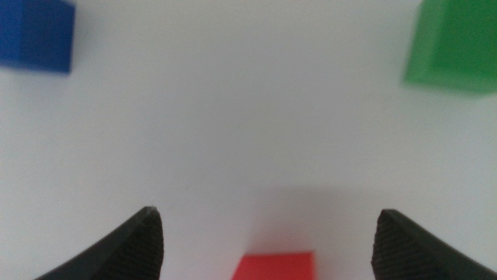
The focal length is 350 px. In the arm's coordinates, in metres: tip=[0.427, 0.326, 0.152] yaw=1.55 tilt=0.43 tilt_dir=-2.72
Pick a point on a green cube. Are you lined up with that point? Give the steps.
Green cube: pixel (453, 61)
Going straight down, the gripper lands at: (293, 191)
Error right in the picture ≈ 0.086 m
Error up in the picture ≈ 0.076 m
Picture right, in the arm's axes = (cos(yaw), sin(yaw)) = (cos(1.55), sin(1.55)) = (0.021, 1.000)
Picture up, in the arm's axes = (-sin(yaw), cos(yaw)) = (-1.000, 0.021)
Move = error right × picture right + error up × picture up = 0.086 × (0.021, 1.000) + 0.076 × (-1.000, 0.021) = (-0.074, 0.088) m
New position = tip + move = (0.427, 0.326) + (-0.074, 0.088) = (0.353, 0.414) m
Distance to move = √((-0.074)² + 0.088²) = 0.115 m
Lined up (within 0.02 m)? 0.115 ≥ 0.02, so no
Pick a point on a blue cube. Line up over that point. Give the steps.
Blue cube: pixel (36, 20)
Going straight down, the gripper lands at: (293, 191)
Error right in the picture ≈ -0.153 m
Error up in the picture ≈ 0.105 m
Picture right, in the arm's axes = (cos(yaw), sin(yaw)) = (cos(1.55), sin(1.55)) = (0.021, 1.000)
Picture up, in the arm's axes = (-sin(yaw), cos(yaw)) = (-1.000, 0.021)
Move = error right × picture right + error up × picture up = -0.153 × (0.021, 1.000) + 0.105 × (-1.000, 0.021) = (-0.108, -0.151) m
New position = tip + move = (0.427, 0.326) + (-0.108, -0.151) = (0.319, 0.175) m
Distance to move = √((-0.108)² + (-0.151)²) = 0.186 m
Already lined up (within 0.02 m)? 0.186 ≥ 0.02, so no
